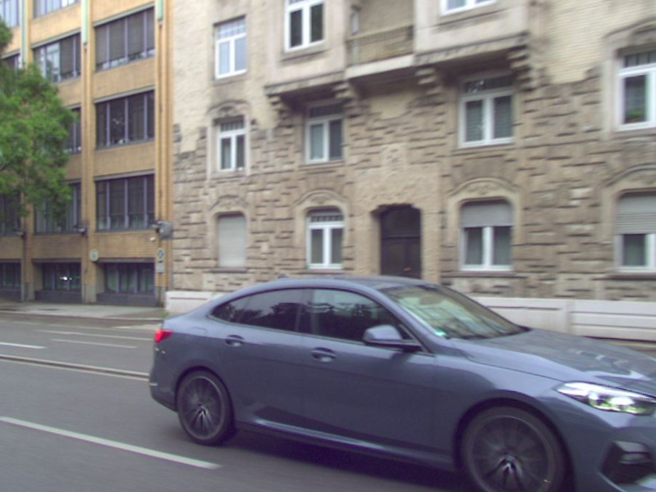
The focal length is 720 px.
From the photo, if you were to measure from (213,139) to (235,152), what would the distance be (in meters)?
1.01

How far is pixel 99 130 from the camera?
37857 mm

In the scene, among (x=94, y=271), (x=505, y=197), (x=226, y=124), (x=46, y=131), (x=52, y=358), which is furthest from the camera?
(x=94, y=271)

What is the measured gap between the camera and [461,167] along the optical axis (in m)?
20.4

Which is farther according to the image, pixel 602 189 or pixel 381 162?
pixel 381 162

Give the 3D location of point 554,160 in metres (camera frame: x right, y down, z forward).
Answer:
(5.61, -2.09, 19.09)

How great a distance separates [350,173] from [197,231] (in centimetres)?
677

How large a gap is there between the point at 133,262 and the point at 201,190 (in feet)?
36.1

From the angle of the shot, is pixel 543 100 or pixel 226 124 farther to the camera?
pixel 226 124

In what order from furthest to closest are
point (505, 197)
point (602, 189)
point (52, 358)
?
point (505, 197) > point (602, 189) > point (52, 358)

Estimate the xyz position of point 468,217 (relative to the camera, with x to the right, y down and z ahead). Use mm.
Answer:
(3799, -766, 20644)

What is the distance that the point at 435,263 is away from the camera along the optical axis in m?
20.8

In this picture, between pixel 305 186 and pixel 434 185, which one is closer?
pixel 434 185

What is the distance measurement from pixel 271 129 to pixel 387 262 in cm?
597

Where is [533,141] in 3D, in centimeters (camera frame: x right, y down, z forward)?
(518, -256, 1934)

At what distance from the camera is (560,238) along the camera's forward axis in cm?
1895

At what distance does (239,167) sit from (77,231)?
599 inches

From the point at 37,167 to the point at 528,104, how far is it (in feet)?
74.5

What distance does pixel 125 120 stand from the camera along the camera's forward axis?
39.2 meters

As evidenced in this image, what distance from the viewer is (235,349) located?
5848mm

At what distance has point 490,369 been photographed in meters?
5.10

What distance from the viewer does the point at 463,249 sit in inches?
819

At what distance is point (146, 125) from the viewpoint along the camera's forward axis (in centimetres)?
3526
